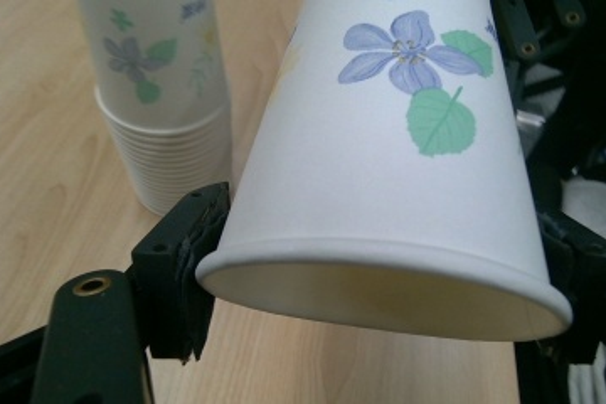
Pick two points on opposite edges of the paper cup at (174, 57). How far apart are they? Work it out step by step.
Actual size ≈ 5.8 cm
Edge pixels: (95, 71), (219, 50)
Apparent size = sqrt((219 - 95)^2 + (71 - 50)^2) = 126 px
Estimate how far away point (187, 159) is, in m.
0.214
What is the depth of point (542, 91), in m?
1.323
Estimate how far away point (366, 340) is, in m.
0.245
